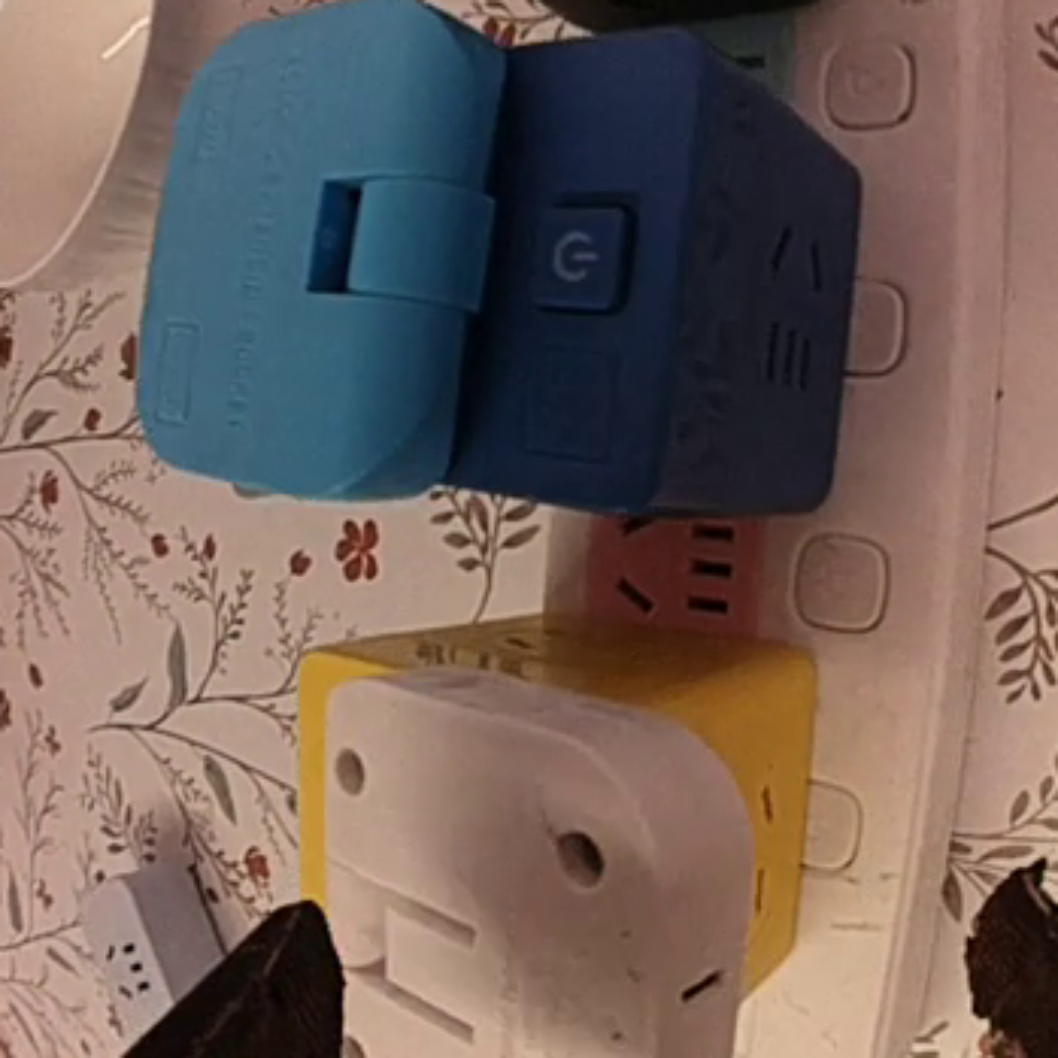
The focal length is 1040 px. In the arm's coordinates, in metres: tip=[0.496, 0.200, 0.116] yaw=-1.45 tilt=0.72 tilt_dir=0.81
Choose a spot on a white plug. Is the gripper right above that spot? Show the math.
White plug: pixel (538, 917)
Where the gripper would land: (658, 957)
Gap right in the picture ≈ -0.012 m
Gap up in the picture ≈ 0.004 m
Picture right, in the arm's axes = (cos(yaw), sin(yaw)) = (cos(-1.45), sin(-1.45)) = (0.121, -0.993)
Picture up, in the arm's axes = (-sin(yaw), cos(yaw)) = (0.993, 0.121)
Move = gap right × picture right + gap up × picture up = -0.012 × (0.121, -0.993) + 0.004 × (0.993, 0.121) = (0.003, 0.012) m
Goal = tip + move = (0.496, 0.200) + (0.003, 0.012) = (0.499, 0.212) m
Length of the move = √(0.003² + 0.012²) = 0.012 m
Lined up (within 0.02 m)? 0.012 < 0.02, so yes
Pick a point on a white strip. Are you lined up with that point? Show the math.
White strip: pixel (920, 465)
Where the gripper would land: (658, 957)
Gap right in the picture ≈ 0.006 m
Gap up in the picture ≈ 0.052 m
Picture right, in the arm's axes = (cos(yaw), sin(yaw)) = (cos(-1.45), sin(-1.45)) = (0.121, -0.993)
Picture up, in the arm's axes = (-sin(yaw), cos(yaw)) = (0.993, 0.121)
Move = gap right × picture right + gap up × picture up = 0.006 × (0.121, -0.993) + 0.052 × (0.993, 0.121) = (0.052, 0.000) m
Goal = tip + move = (0.496, 0.200) + (0.052, 0.000) = (0.548, 0.200) m
Length of the move = √(0.052² + 0.000²) = 0.052 m
Lined up (within 0.02 m)? 0.052 ≥ 0.02, so no
